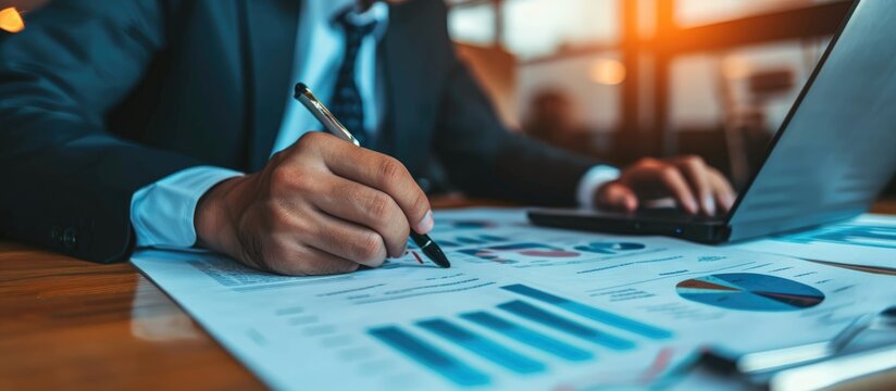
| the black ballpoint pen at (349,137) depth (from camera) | 42.3cm |
